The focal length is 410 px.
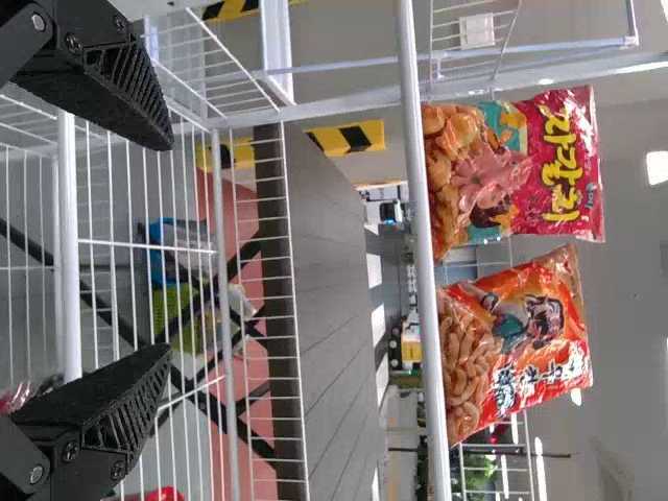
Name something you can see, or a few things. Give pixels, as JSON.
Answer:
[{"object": "pinkish-red snack bag", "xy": [553, 163]}, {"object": "orange snack bag", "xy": [531, 339]}]

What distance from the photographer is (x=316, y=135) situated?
5.191 ft
